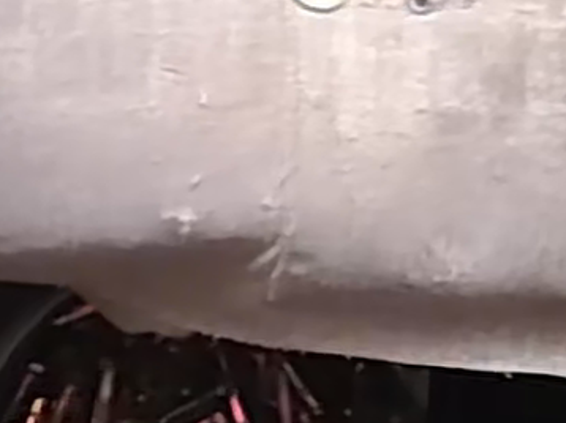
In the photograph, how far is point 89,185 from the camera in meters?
0.321

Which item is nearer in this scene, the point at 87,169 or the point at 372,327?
the point at 87,169

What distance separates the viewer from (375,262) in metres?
0.344

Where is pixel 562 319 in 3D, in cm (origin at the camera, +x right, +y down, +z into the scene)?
(9.4, 3.6, 38.7)

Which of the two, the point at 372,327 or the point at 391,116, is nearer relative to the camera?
the point at 391,116

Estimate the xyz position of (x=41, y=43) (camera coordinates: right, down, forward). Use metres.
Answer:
(-0.068, -0.048, 0.316)

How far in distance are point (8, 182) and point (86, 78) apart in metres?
0.037

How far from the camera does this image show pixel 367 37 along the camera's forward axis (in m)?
0.333

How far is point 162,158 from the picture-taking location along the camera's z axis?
321 mm

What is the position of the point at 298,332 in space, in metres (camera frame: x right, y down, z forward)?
(0.005, 0.042, 0.392)

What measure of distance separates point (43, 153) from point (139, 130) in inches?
1.11

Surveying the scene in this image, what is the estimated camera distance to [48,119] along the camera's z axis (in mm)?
314

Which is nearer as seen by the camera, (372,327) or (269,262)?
(269,262)

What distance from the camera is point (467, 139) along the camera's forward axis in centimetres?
33.2

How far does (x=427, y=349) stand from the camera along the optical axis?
40.2cm

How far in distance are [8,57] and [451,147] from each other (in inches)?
5.12

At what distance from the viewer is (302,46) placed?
0.328 m

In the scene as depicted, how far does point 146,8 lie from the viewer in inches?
12.62

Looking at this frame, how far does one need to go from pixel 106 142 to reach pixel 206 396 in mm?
309

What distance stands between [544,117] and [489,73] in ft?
0.070

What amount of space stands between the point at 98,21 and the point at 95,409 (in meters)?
0.313
